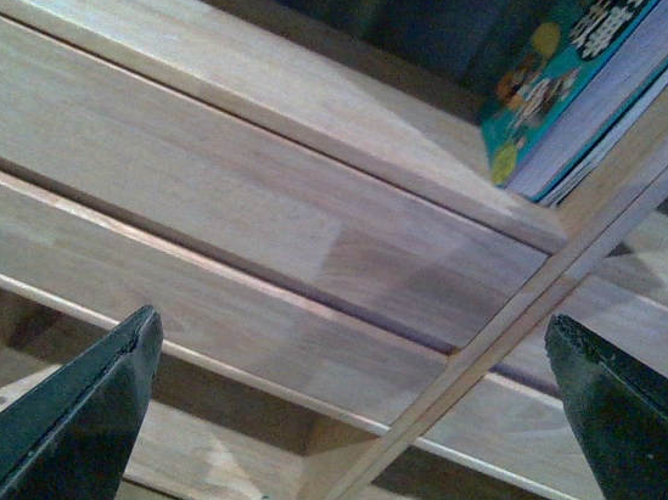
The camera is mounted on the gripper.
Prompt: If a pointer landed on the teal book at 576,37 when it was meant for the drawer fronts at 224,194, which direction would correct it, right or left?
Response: left

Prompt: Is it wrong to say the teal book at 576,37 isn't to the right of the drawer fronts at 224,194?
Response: yes

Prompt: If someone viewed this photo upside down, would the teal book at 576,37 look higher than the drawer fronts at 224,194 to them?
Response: no

